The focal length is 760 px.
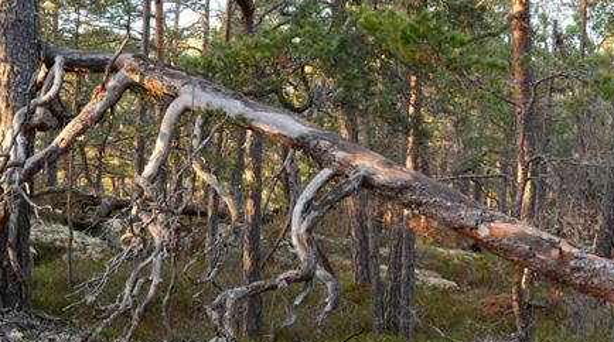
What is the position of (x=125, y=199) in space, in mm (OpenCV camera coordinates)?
(-2275, 377, 9989)

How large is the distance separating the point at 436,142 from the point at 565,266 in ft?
74.4

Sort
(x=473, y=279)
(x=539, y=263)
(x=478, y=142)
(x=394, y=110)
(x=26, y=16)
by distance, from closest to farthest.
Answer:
(x=539, y=263), (x=26, y=16), (x=394, y=110), (x=473, y=279), (x=478, y=142)

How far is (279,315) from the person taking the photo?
14.9m

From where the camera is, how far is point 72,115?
10.1 m

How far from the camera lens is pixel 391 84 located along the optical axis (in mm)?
11193

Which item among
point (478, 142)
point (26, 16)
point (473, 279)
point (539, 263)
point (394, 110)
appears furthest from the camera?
point (478, 142)

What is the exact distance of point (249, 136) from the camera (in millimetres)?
13160

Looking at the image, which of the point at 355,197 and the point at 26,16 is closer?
the point at 26,16

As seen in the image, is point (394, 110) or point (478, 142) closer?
point (394, 110)

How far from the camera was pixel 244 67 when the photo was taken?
10.1 m

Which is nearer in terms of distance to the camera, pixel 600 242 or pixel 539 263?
pixel 539 263

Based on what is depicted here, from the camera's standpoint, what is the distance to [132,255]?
25.4 ft

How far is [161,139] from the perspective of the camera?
8.17 metres

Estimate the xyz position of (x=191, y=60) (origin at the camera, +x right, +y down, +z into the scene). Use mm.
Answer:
(-1475, -1435, 10263)

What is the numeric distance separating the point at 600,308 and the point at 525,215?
364 cm

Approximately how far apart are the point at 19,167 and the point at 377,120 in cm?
722

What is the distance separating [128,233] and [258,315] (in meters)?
5.59

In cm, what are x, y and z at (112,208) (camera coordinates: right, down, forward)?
(-259, 52, 1065)

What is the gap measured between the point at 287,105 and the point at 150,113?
1594 cm

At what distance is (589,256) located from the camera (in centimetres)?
697

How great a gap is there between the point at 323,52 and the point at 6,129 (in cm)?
383

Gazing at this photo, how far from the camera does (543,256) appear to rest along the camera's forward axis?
702cm
